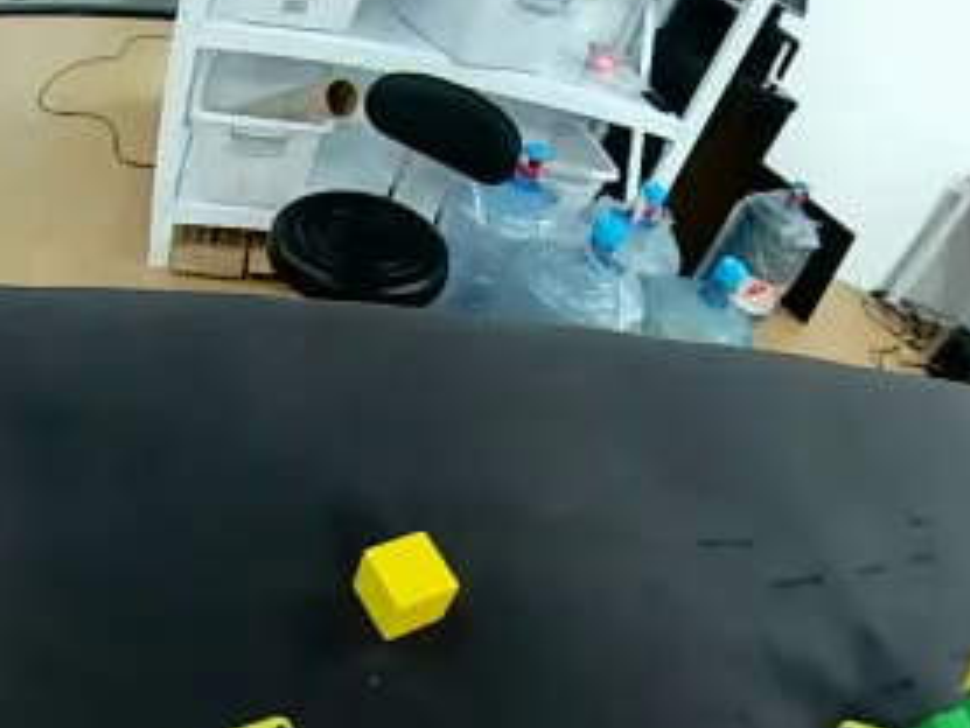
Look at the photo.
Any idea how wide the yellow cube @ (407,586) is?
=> 39 mm
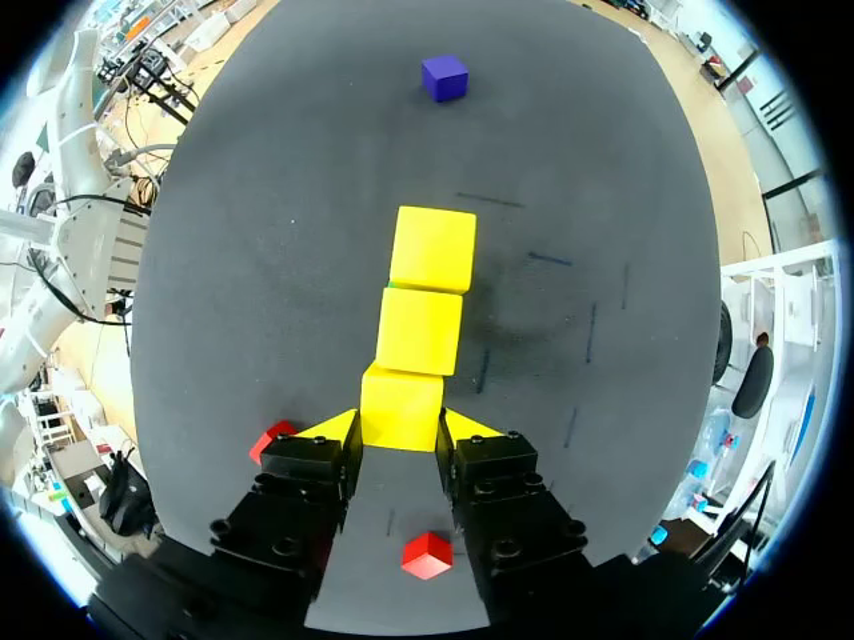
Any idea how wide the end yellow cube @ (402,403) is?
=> 30 mm
